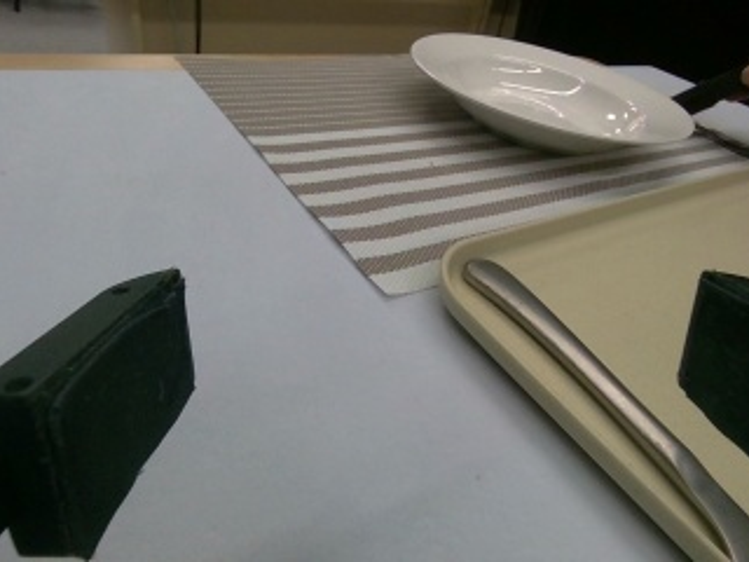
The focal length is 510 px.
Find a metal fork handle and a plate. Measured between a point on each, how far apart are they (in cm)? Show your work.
Metal fork handle: at (504, 282), depth ≈ 21.0 cm
Plate: at (558, 101), depth ≈ 43.3 cm
Offset across the image ≈ 18.4 cm
Depth offset = 43.3 - 21.0 = 22.3 cm
Total distance = sqrt(offset across the image^2 + depth offset^2) = sqrt(18.4^2 + 22.3^2) = 28.9 cm
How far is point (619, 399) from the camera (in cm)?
17.1
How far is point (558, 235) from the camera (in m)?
0.258
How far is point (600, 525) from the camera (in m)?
0.144
